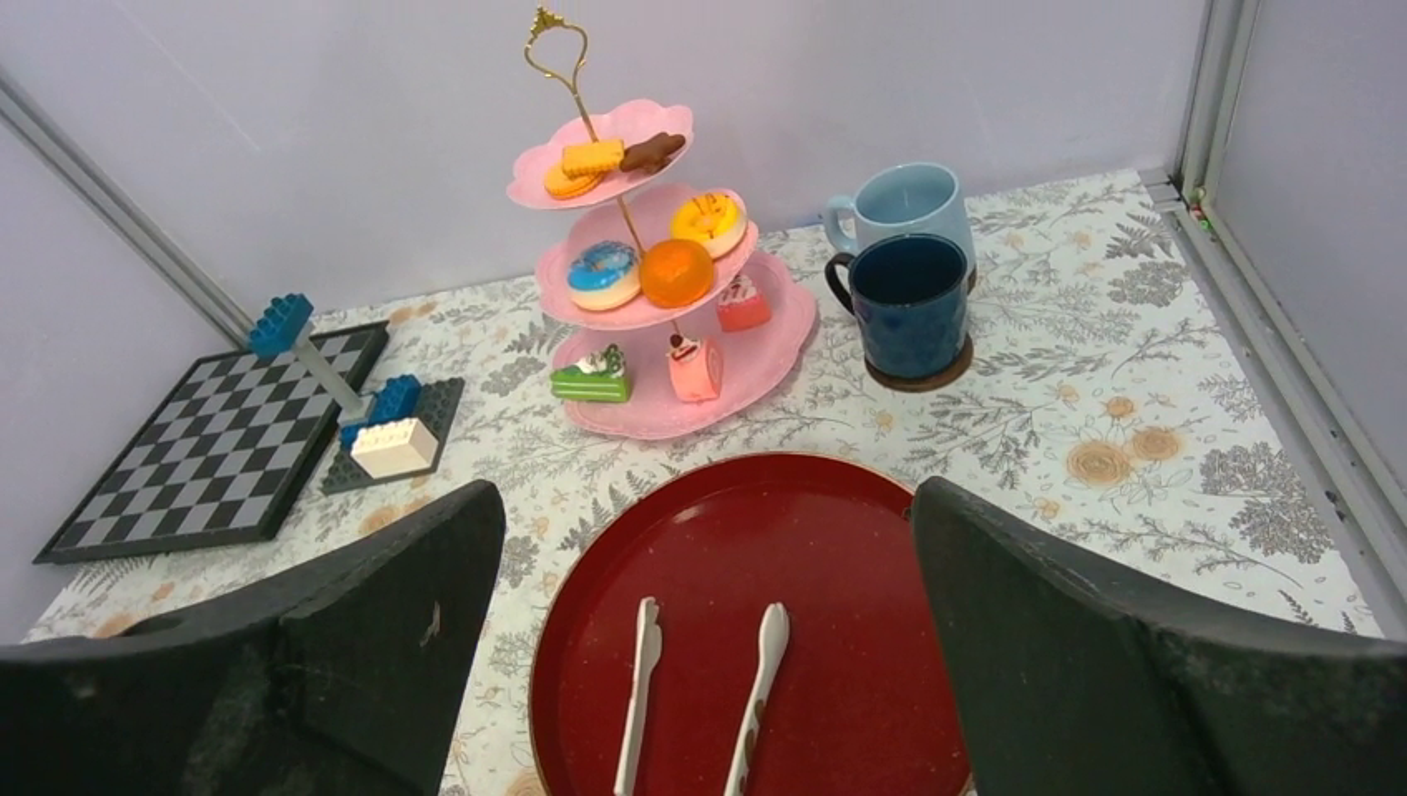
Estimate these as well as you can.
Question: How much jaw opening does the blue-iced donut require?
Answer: 2.4 inches

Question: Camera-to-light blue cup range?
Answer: 25.2 inches

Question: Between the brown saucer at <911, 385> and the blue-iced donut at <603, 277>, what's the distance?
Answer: 10.6 inches

